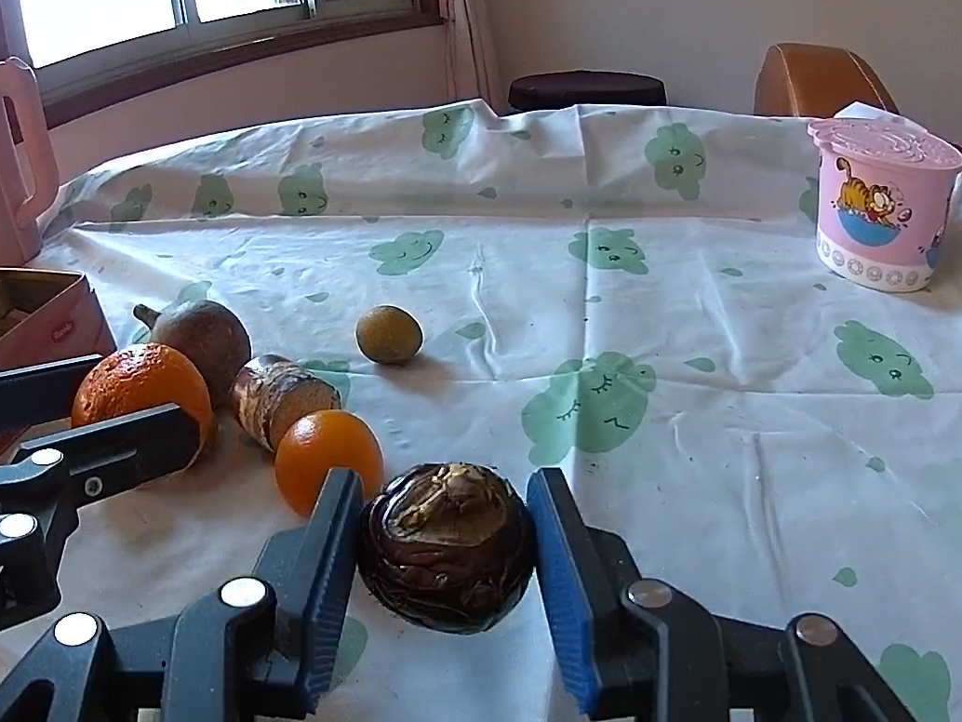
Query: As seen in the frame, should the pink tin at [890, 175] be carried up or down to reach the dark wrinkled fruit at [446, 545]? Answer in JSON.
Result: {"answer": "down"}
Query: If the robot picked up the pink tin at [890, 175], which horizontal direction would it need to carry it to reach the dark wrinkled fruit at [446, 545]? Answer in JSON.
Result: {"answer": "left"}
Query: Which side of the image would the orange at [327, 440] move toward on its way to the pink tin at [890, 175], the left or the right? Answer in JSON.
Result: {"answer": "right"}
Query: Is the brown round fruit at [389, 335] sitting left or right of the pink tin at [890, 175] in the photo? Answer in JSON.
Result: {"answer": "left"}
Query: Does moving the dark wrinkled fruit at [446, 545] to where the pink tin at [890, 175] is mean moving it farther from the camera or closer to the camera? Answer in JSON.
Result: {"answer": "farther"}
